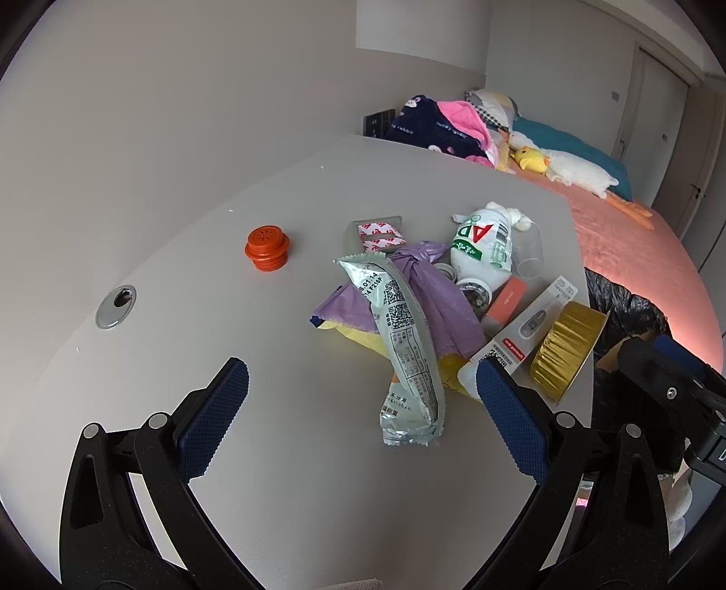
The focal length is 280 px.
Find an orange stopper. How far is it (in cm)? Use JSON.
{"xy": [268, 244], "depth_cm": 24.0}
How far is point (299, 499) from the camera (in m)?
0.130
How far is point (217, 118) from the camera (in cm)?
28.1
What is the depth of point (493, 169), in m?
0.478
